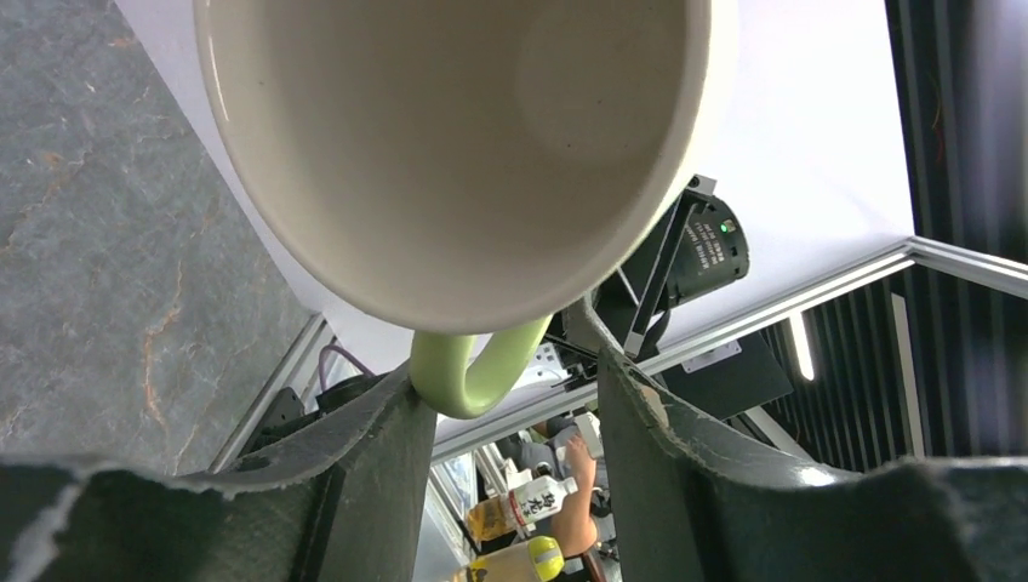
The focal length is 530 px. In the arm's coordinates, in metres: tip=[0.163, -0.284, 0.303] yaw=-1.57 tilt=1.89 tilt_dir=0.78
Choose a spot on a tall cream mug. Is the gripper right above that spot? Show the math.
Tall cream mug: pixel (466, 138)
Going straight down, the gripper lands: left of the picture
Gap right in the picture ≈ -0.054 m, after correcting for the viewing angle (in raw pixels, the point is right of the landing spot)
Gap up in the picture ≈ -0.030 m
Picture right, in the arm's axes = (cos(yaw), sin(yaw)) = (cos(-1.57), sin(-1.57)) = (0.001, -1.000)
Picture up, in the arm's axes = (-sin(yaw), cos(yaw)) = (1.000, 0.001)
Move = gap right × picture right + gap up × picture up = -0.054 × (0.001, -1.000) + (-0.030) × (1.000, 0.001) = (-0.030, 0.054) m
New position = tip + move = (0.163, -0.284) + (-0.030, 0.054) = (0.133, -0.230) m
Distance to move = √((-0.030)² + 0.054²) = 0.062 m
Lined up (within 0.02 m)? 0.062 ≥ 0.02, so no
